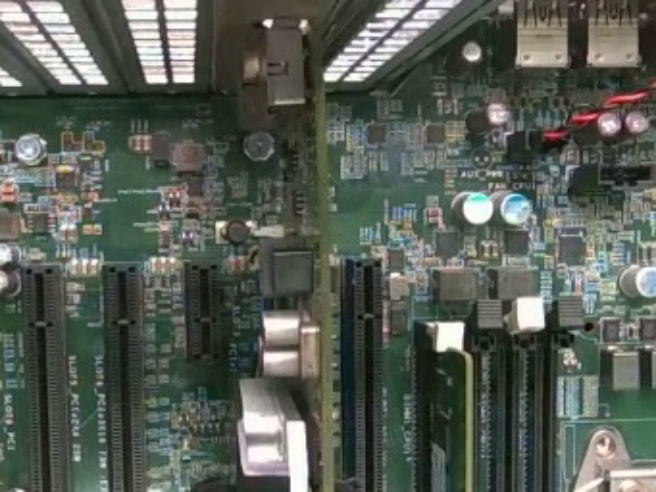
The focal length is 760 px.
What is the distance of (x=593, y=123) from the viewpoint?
0.664 ft

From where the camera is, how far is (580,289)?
213mm

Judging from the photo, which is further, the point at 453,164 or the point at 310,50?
the point at 453,164

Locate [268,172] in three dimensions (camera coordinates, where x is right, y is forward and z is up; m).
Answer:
(-0.016, 0.197, 0.019)

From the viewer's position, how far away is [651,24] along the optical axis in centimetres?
20.1

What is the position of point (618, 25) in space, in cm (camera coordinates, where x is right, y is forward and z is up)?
(7.0, 19.5, 5.4)

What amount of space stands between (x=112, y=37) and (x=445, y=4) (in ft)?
0.190

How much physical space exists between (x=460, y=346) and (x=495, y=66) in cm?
7.3

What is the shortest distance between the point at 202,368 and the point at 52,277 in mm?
45

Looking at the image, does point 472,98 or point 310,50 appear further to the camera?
point 472,98

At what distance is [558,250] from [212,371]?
0.098m

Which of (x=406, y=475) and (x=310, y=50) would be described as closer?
(x=310, y=50)

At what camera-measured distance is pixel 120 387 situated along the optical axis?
18.8 centimetres

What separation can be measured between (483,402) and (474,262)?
3.7 cm

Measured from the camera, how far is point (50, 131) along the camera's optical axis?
0.187 m

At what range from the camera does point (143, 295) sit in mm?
191

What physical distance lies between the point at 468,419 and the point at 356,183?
0.066 metres

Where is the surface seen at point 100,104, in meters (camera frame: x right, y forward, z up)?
(-0.058, 0.189, 0.036)

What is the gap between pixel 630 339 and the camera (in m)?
0.215

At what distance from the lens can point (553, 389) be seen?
0.684ft

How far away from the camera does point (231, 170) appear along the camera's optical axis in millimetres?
195
